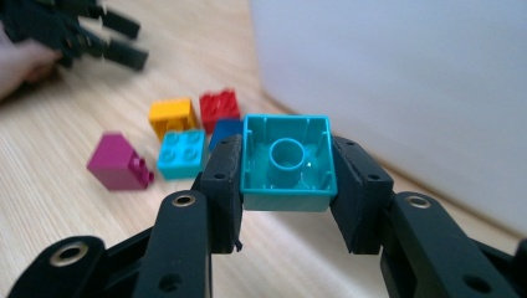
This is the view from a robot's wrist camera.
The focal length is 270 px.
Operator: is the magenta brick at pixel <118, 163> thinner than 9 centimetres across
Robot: yes
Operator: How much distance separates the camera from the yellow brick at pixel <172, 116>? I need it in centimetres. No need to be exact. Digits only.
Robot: 20
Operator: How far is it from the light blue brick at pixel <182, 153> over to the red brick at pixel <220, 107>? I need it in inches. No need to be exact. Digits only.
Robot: 2
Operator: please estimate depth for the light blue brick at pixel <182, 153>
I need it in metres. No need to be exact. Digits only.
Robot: 0.19
